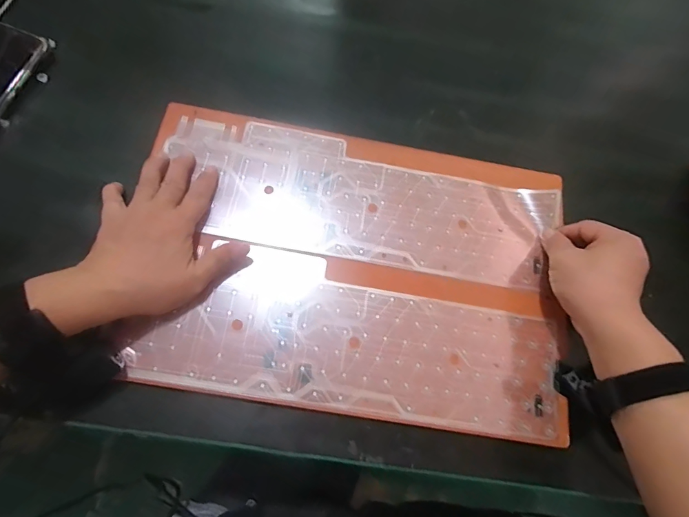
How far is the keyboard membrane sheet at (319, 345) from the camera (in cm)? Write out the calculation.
Endpoints: (131, 344), (566, 412)
Physical size ≈ 40.4 cm
Apparent size = √((566 - 131)² + (412 - 344)²) = 440 px
Focal length ≈ 390 px
Distance from the camera = focal length · physical size / apparent size = 390 · 40.4 / 440 = 35.8 cm
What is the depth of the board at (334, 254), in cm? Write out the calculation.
Endpoints: (125, 336), (565, 405)
Physical size ≈ 43.0 cm
Apparent size = √((565 - 125)² + (405 - 336)²) = 445 px
Distance from the camera = focal length · physical size / apparent size = 390 · 43.0 / 445 = 37.7 cm
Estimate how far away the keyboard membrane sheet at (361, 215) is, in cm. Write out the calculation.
Endpoints: (165, 149), (560, 222)
Physical size ≈ 40.6 cm
Apparent size = √((560 - 165)² + (222 - 149)²) = 402 px
Distance from the camera = focal length · physical size / apparent size = 390 · 40.6 / 402 = 39.4 cm
